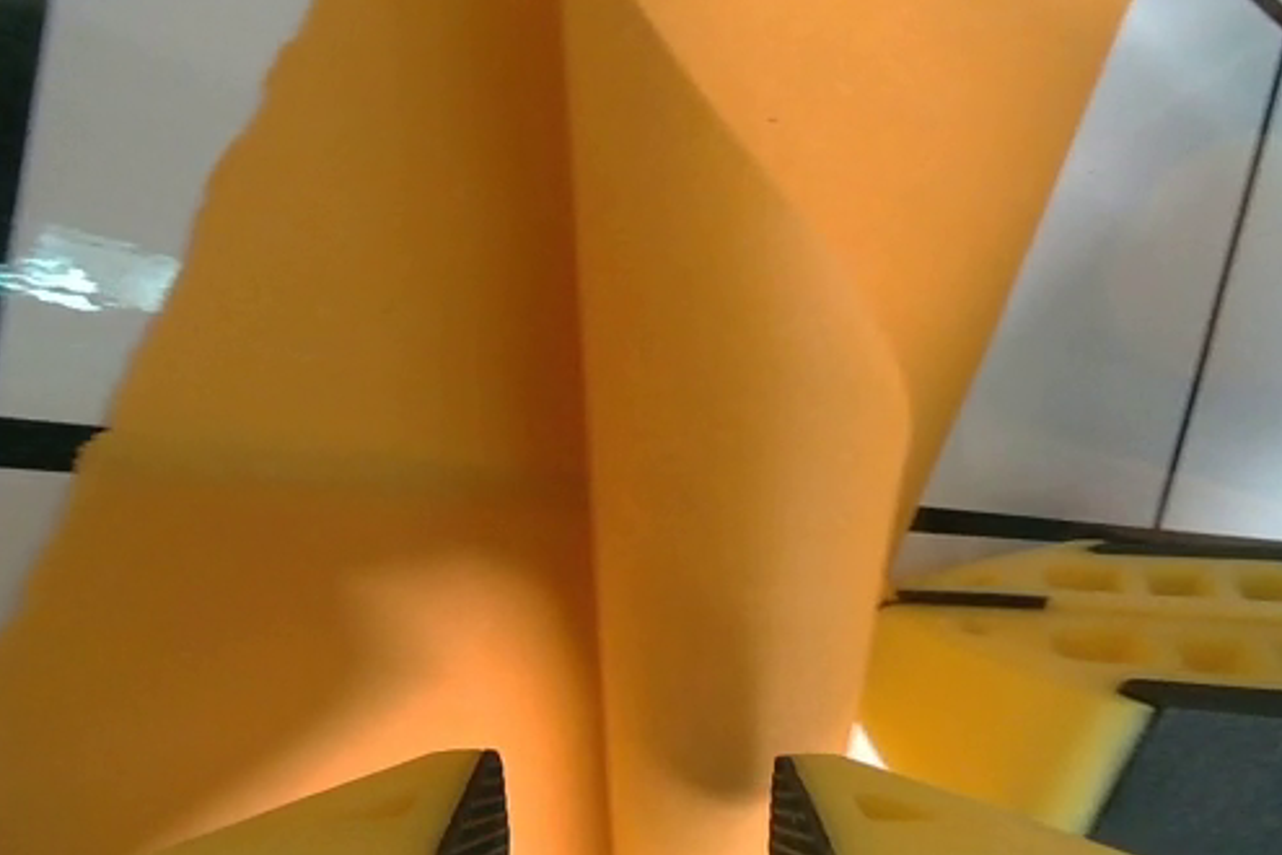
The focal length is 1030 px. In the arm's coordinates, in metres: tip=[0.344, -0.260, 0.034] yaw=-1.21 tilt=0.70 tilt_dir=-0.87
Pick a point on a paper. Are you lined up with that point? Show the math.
Paper: pixel (656, 265)
Going straight down, the gripper lands at: (498, 695)
Offset right in the picture ≈ 0.016 m
Offset up in the picture ≈ 0.046 m
Picture right, in the arm's axes = (cos(yaw), sin(yaw)) = (cos(-1.21), sin(-1.21)) = (0.353, -0.936)
Picture up, in the arm's axes = (-sin(yaw), cos(yaw)) = (0.936, 0.353)
Move = offset right × picture right + offset up × picture up = 0.016 × (0.353, -0.936) + 0.046 × (0.936, 0.353) = (0.049, 0.001) m
New position = tip + move = (0.344, -0.260) + (0.049, 0.001) = (0.393, -0.259) m
Length of the move = √(0.049² + 0.001²) = 0.049 m
Lined up (within 0.02 m)? 0.049 ≥ 0.02, so no
